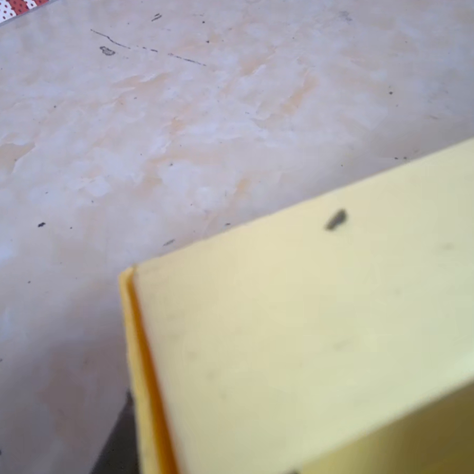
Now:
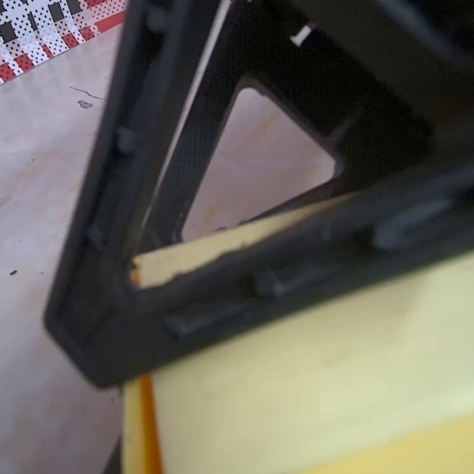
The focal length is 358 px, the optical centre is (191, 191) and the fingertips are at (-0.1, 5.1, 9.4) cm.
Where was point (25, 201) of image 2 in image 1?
[49, 150]
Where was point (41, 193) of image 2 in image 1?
[65, 144]
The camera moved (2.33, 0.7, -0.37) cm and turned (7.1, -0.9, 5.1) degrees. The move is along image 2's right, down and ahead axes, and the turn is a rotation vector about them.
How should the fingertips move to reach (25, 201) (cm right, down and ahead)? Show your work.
Match in image 1: (49, 150)
Lens distortion: small
Corrected for the turn = (49, 150) rotated by (-7.1, 0.9, -5.1) degrees = (55, 207)
Disparity in x = 55 - 25 = 30 px
Pixels from centre = 55 - 191 = -136 px
Depth = (focal length * move right - pixels from centre * move ahead) / disparity = (358 * 2.33 - (-136) * (-0.37)) / 30 = (834.14 - 50.32) / 30 = 783.82 / 30 = 26.1 cm
Right of the camera = (x - centre x) * depth / focal length = (25 - 191) * 26.1 / 358 = -12.1 cm
Down from the camera = (y - centre y) * depth / focal length = (201 - 191) * 26.1 / 358 = 0.7 cm
Offset = (right, down, depth) - fingertips = (-12.1, 0.7, 26.1) - (-0.1, 5.1, 9.4) = (-12.0, -4.4, 16.7) cm
If I closed now, would that point be between the fingertips? no
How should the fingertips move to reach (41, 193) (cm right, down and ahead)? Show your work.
Match in image 1: (65, 144)
Lens distortion: small
Corrected for the turn = (65, 144) rotated by (-7.1, 0.9, -5.1) degrees = (70, 200)
Disparity in x = 70 - 41 = 29 px
Pixels from centre = 70 - 191 = -121 px
Depth = (focal length * move right - pixels from centre * move ahead) / disparity = (358 * 2.33 - (-121) * (-0.37)) / 29 = (834.14 - 44.77) / 29 = 789.37 / 29 = 27.2 cm
Right of the camera = (x - centre x) * depth / focal length = (41 - 191) * 27.2 / 358 = -11.4 cm
Down from the camera = (y - centre y) * depth / focal length = (193 - 191) * 27.2 / 358 = 0.2 cm
Offset = (right, down, depth) - fingertips = (-11.4, 0.2, 27.2) - (-0.1, 5.1, 9.4) = (-11.3, -4.9, 17.8) cm
If I closed now, would that point be between the fingertips? no
